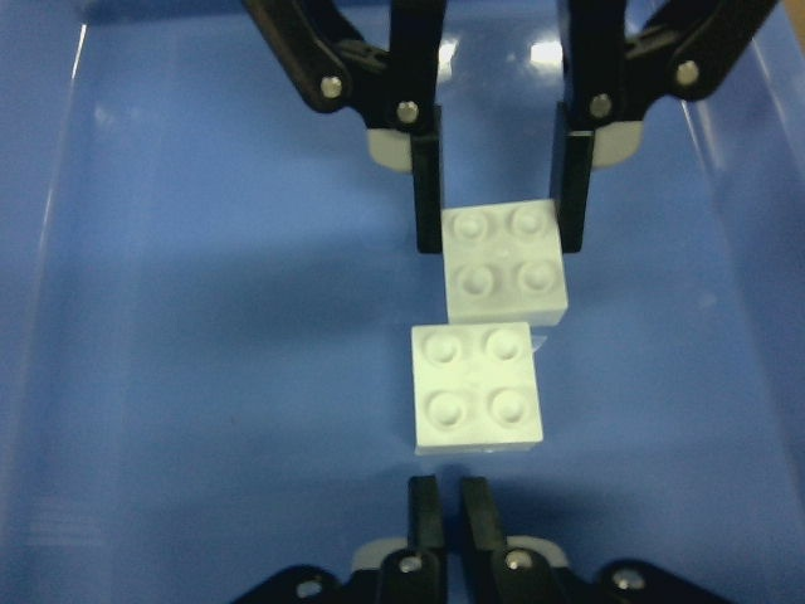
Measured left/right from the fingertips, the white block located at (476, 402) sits 0.005 m right.
